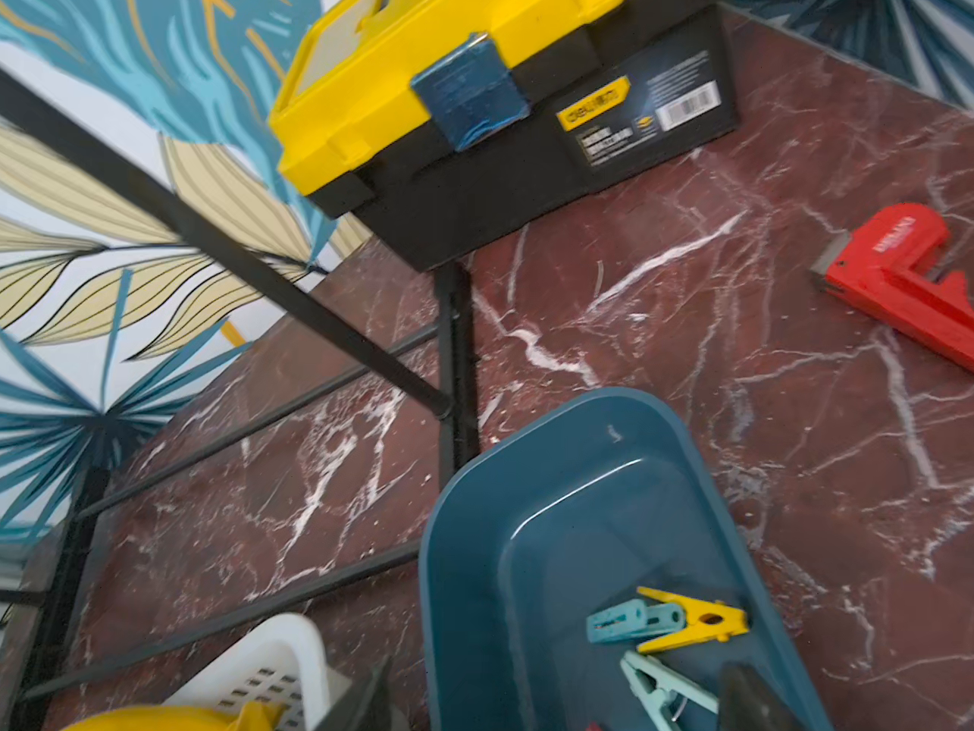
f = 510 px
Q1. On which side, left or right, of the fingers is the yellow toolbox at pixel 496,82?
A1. left

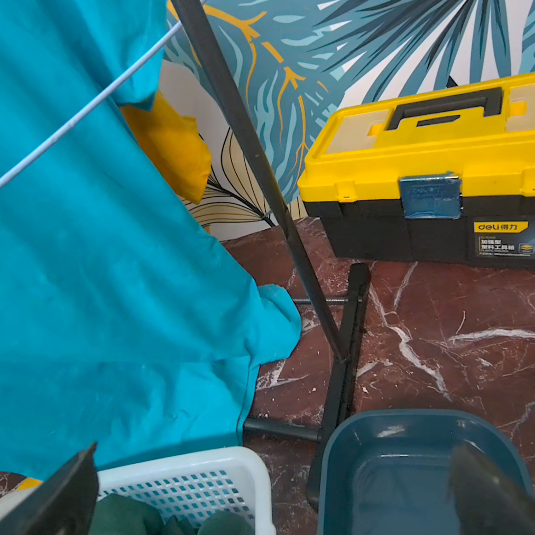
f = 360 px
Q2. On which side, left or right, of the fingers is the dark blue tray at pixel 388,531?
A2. right

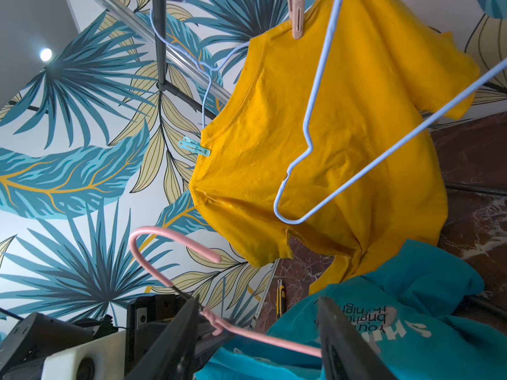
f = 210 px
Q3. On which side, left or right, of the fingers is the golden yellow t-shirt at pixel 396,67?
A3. right

